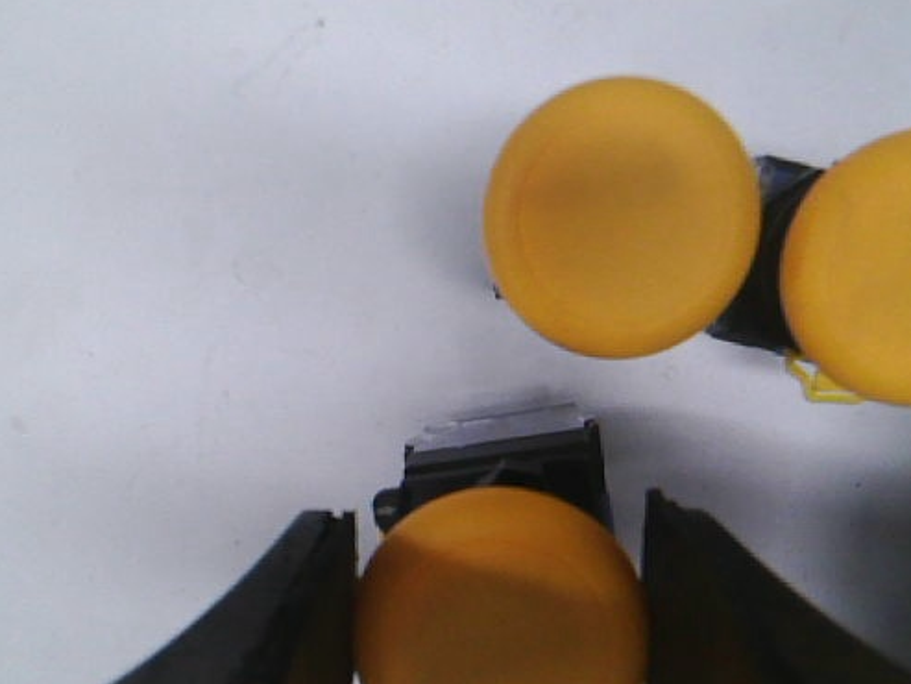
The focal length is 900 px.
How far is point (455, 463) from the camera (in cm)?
16.1
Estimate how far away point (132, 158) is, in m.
0.20
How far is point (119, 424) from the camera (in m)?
0.21
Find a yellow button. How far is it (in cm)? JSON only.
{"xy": [625, 187], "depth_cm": 12.2}
